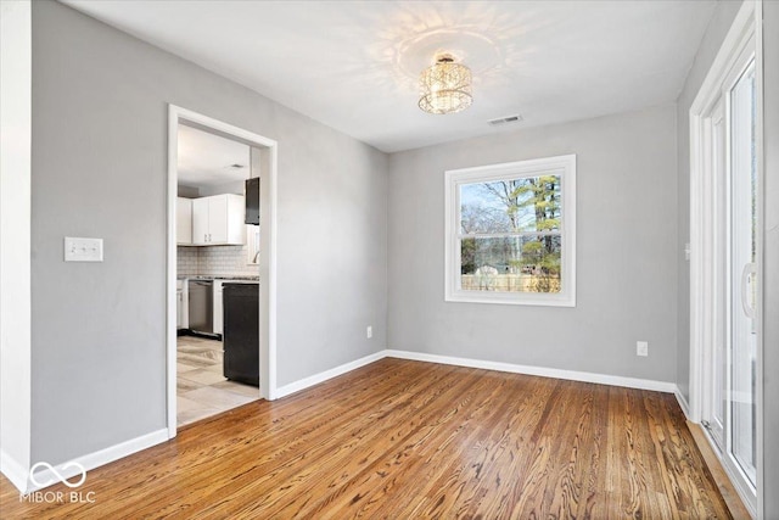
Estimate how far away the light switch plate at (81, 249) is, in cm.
217.2
